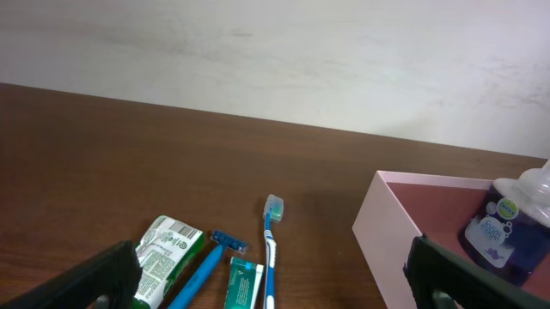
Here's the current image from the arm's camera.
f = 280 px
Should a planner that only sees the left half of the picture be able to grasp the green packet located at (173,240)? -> Yes.
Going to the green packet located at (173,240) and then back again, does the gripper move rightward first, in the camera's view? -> No.
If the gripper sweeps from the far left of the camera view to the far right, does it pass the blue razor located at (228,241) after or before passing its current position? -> Before.
